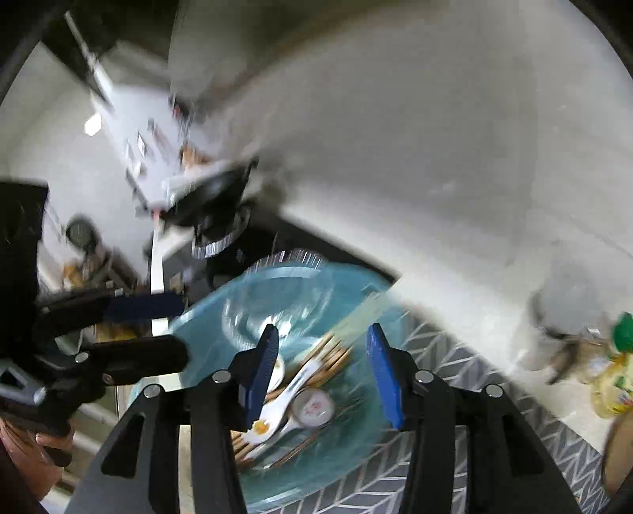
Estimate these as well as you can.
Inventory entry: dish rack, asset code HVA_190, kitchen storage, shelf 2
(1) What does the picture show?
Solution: A black gripper with blue fingertips is held over a blue basin of dishes and utensils on a kitchen counter.
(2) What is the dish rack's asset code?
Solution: HVA_190
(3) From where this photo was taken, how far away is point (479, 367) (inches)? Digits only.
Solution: 9.2
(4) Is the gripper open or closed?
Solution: The gripper is open.
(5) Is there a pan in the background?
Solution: Yes, there is a black pan in the background.
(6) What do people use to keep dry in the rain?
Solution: An umbrella or raincoat
